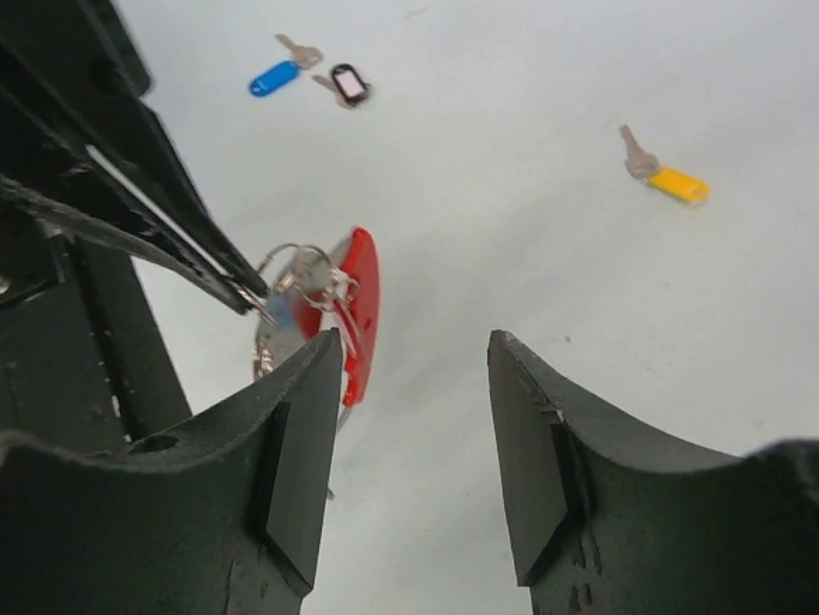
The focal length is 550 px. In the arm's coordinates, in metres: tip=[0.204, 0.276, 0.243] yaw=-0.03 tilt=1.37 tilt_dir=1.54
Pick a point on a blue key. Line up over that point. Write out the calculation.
Blue key: at (281, 74)
Where the gripper would land: (421, 470)
Error right in the picture ≈ -0.120 m
Error up in the picture ≈ 0.326 m
Picture right, in the arm's axes = (cos(yaw), sin(yaw)) = (cos(-0.03), sin(-0.03)) = (1.000, -0.030)
Picture up, in the arm's axes = (-sin(yaw), cos(yaw)) = (0.030, 1.000)
Move = error right · picture right + error up · picture up = -0.120 · (1.000, -0.030) + 0.326 · (0.030, 1.000) = (-0.110, 0.330) m
Target = tip + move = (0.204, 0.276) + (-0.110, 0.330) = (0.094, 0.606) m
Length of the move = √((-0.110)² + 0.330²) = 0.348 m
Lined up before moving (within 0.02 m)? 0.348 ≥ 0.02, so no
